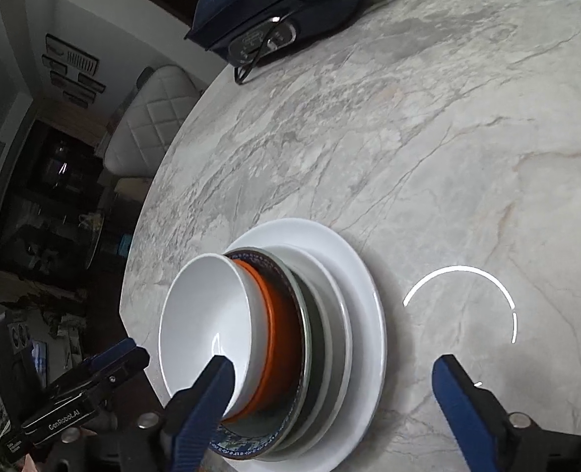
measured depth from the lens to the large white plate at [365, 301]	7.3 inches
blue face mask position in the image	not visible
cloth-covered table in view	N
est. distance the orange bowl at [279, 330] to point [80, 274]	181.1 inches
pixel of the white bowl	[202, 321]
